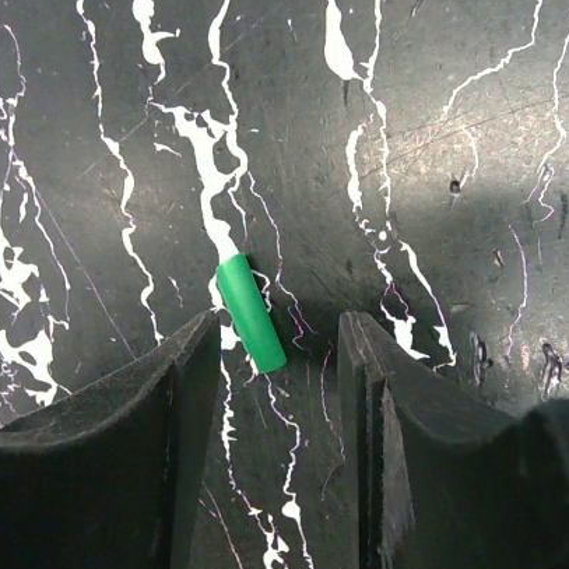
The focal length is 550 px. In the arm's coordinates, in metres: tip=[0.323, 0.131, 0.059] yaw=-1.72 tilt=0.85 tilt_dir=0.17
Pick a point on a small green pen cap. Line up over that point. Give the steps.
Small green pen cap: pixel (243, 299)
Going straight down, the gripper lands at: (323, 297)
Error right in the picture ~ -0.025 m
Error up in the picture ~ -0.001 m
Picture right, in the arm's axes = (cos(yaw), sin(yaw)) = (cos(-1.72), sin(-1.72)) = (-0.149, -0.989)
Picture up, in the arm's axes = (-sin(yaw), cos(yaw)) = (0.989, -0.149)
Move = error right * picture right + error up * picture up = -0.025 * (-0.149, -0.989) + (-0.001) * (0.989, -0.149) = (0.003, 0.025) m
Goal = tip + move = (0.323, 0.131) + (0.003, 0.025) = (0.326, 0.156) m
Distance to move = sqrt(0.003**2 + 0.025**2) = 0.025 m
Lined up before the move (within 0.02 m)? 0.025 >= 0.02, so no
